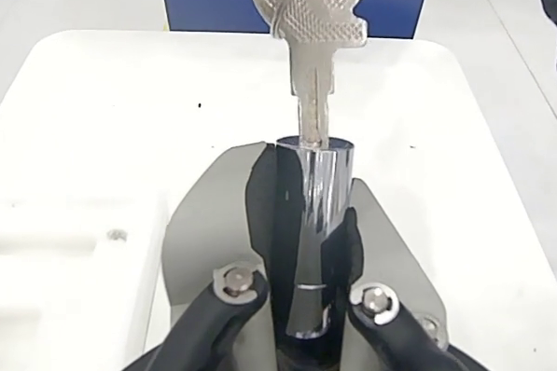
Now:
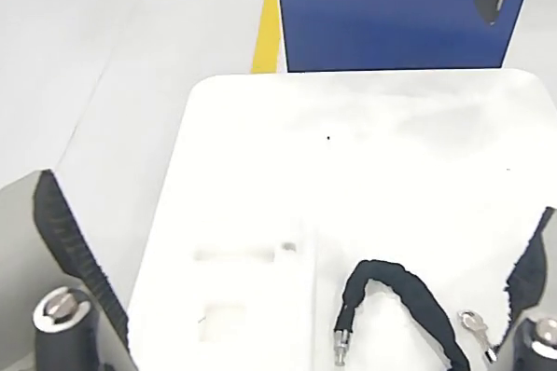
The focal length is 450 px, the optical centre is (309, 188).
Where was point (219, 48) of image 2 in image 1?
[123, 28]
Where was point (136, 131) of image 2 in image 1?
hidden
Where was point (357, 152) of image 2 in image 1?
[234, 122]
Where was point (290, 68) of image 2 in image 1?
[171, 28]
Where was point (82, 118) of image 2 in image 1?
out of view
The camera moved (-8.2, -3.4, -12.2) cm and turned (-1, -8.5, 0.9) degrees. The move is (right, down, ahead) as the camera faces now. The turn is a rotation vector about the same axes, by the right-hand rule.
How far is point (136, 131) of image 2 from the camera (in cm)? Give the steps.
Same point in image 1: hidden, so can't triangulate
Estimated depth: about 157.7 cm
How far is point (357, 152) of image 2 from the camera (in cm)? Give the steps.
Same point in image 1: (234, 122)
Lens distortion: small
Without the rotation = (234, 122) rotated by (1, 8.5, -0.9) degrees = (300, 116)
Shift in x = 300 - 357 = -57 px
Pixels from centre = 300 - 309 = -9 px
Depth = (focal length * move right - pixels from centre * move ahead) / shift = (450 * (-8.2) - (-9) * (-12.2)) / (-57) = (-3690 - 109.8) / (-57) = -3799.8 / (-57) = 66.7 cm
